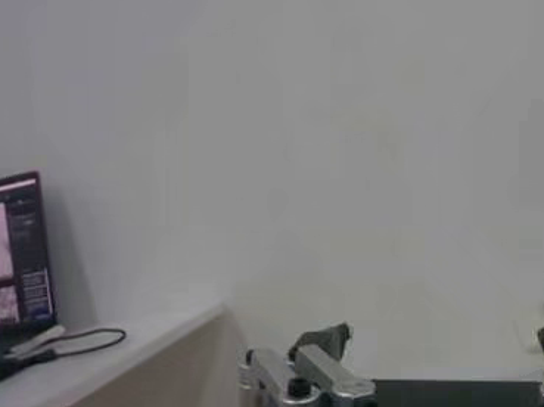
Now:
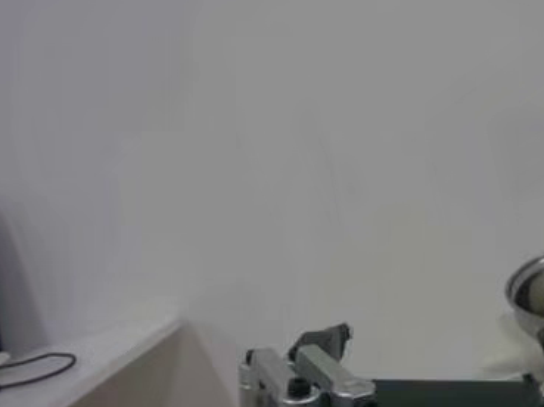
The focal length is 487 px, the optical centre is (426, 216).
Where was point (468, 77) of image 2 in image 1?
[510, 75]
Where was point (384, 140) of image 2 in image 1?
[425, 136]
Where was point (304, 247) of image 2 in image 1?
[343, 238]
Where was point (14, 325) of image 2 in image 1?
[69, 301]
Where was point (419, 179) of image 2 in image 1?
[459, 174]
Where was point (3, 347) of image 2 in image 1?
[59, 321]
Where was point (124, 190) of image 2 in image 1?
[176, 178]
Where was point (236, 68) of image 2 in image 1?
[286, 63]
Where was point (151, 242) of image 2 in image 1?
[198, 228]
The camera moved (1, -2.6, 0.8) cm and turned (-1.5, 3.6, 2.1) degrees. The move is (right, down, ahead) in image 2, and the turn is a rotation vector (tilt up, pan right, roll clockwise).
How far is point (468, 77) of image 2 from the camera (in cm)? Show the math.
Match in image 1: (510, 75)
Lens distortion: small
With the camera's turn undone = (510, 75) rotated by (1.5, -3.6, -2.1) degrees = (474, 60)
Parallax in y = 60 - 77 = -17 px
Pixels from centre = 60 - 216 = -156 px
Depth = (focal length * move down - pixels from centre * move ahead) / parallax = (487 * (-2.6) - (-156) * 0.8) / (-17) = (-1266.2 - (-124.8)) / (-17) = -1141.4 / (-17) = 67.1 cm
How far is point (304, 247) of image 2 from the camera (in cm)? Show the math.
Match in image 1: (343, 238)
Lens distortion: small
With the camera's turn undone = (343, 238) rotated by (1.5, -3.6, -2.1) degrees = (312, 229)
Parallax in y = 229 - 247 = -18 px
Pixels from centre = 229 - 216 = 13 px
Depth = (focal length * move down - pixels from centre * move ahead) / parallax = (487 * (-2.6) - 13 * 0.8) / (-18) = (-1266.2 - 10.4) / (-18) = -1276.6 / (-18) = 70.9 cm
